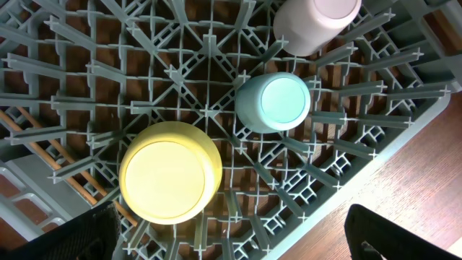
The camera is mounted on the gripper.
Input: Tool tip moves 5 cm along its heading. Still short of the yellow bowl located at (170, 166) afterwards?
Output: Yes.
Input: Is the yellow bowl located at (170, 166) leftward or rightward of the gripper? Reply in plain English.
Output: Relative to the end effector, the yellow bowl located at (170, 166) falls on the left.
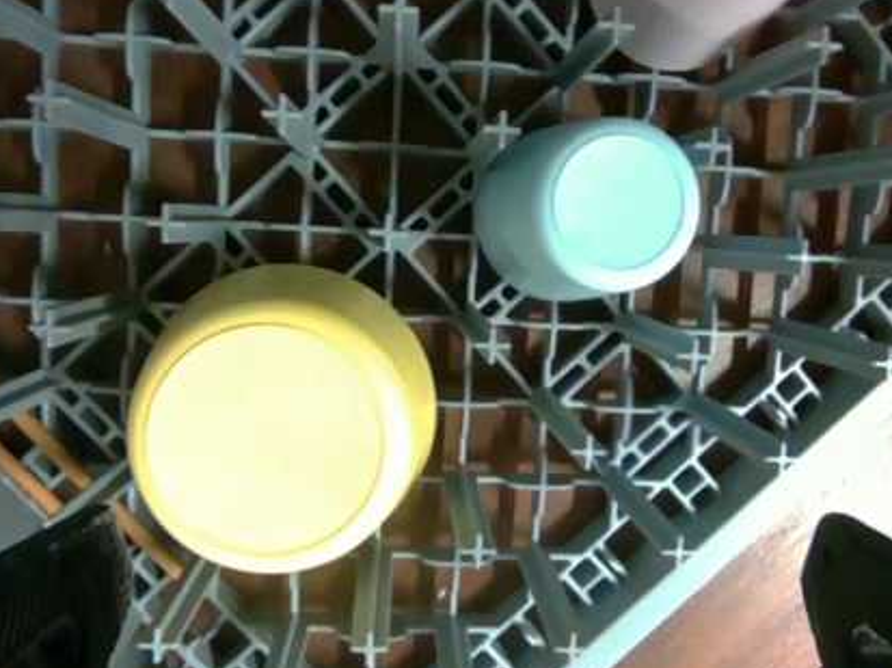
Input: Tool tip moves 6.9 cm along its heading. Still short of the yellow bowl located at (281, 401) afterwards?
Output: Yes.
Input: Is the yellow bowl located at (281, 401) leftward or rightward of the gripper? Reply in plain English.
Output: Relative to the end effector, the yellow bowl located at (281, 401) falls on the left.
